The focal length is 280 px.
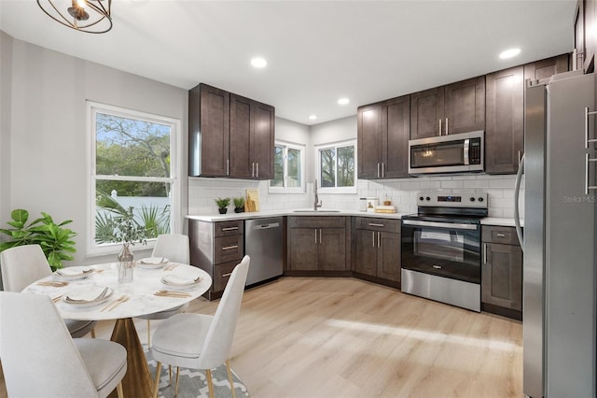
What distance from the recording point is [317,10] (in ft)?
6.61

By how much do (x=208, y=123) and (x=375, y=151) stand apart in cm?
232

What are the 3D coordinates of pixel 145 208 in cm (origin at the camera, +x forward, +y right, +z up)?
(325, -181, -12)

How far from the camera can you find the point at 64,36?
94.0 inches

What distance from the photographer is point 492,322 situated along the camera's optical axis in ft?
8.66

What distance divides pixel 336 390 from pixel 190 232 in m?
2.55

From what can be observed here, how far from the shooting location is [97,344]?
1.40m

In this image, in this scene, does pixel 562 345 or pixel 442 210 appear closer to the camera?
pixel 562 345

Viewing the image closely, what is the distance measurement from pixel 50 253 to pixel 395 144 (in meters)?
3.87

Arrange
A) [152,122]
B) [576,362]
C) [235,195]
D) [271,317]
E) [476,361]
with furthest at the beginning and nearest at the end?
[235,195]
[152,122]
[271,317]
[476,361]
[576,362]

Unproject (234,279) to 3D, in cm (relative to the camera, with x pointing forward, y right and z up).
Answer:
(133, -31, -39)

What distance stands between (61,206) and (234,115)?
2136 millimetres

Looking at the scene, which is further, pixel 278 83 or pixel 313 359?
pixel 278 83

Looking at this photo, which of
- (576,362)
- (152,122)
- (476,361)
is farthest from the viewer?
(152,122)

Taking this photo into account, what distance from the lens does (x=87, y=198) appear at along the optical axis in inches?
110

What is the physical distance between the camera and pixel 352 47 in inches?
99.0

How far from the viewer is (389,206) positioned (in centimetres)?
402

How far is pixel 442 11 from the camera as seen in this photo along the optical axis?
203 centimetres

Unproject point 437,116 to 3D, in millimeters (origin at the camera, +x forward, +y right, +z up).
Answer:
(3400, 1722, 1020)

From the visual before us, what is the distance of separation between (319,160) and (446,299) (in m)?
3.12

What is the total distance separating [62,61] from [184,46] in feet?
4.05

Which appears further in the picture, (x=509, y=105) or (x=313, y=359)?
(x=509, y=105)

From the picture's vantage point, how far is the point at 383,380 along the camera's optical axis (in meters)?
1.82
